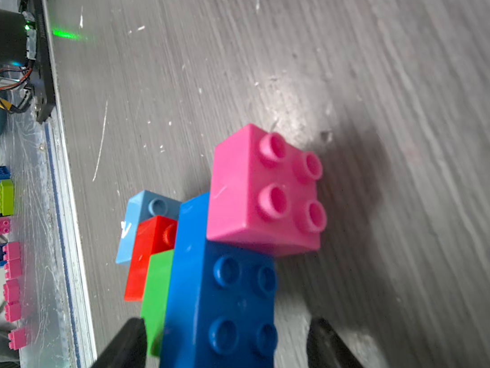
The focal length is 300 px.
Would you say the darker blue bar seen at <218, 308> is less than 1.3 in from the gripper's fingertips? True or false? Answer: true
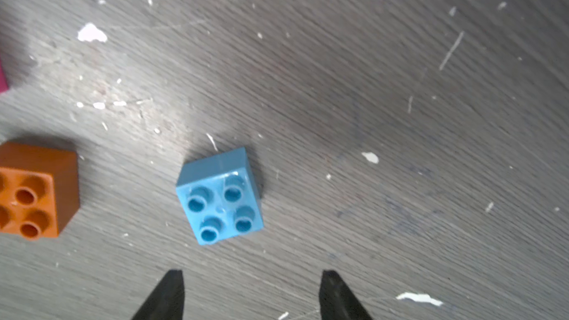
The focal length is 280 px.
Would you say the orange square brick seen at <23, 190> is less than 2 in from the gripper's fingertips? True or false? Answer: false
